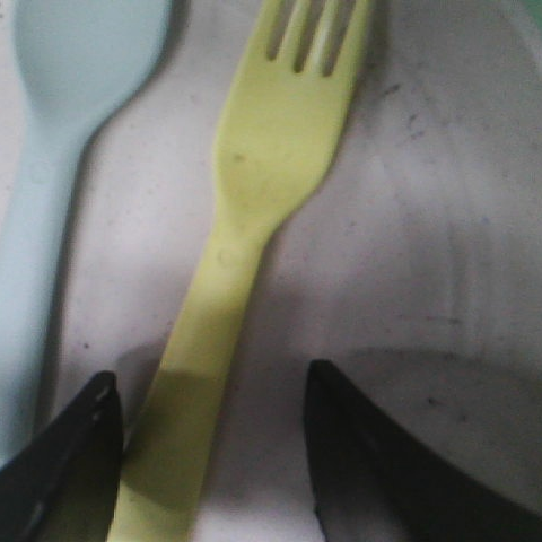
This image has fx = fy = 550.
Q: Are the gripper fingertips closer than 6 centimeters to the spoon at pixel column 88, row 53? Write 1 for yes and 0 for no.
A: 0
Q: how do i move the hand so it points straight at the plate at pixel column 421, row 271, left/right and up/down
I need it in centimeters. Positive means right and up.
A: [4, 3]
Q: Relative to where the hand is now, is the fork at pixel column 291, row 93 left or right?
A: right
Q: fingertips to the plate, forward component along the approach axis only? I need it in centimeters.
A: 1
Q: Gripper-frame vertical error to the fork at pixel column 291, row 93? I need it in centimeters. Count up as positive.
A: 6
Q: Would a 3 centimeters advance of the TCP along its approach vector fall short of the fork at pixel column 291, row 93? Write 1 for yes and 0 for no.
A: 0
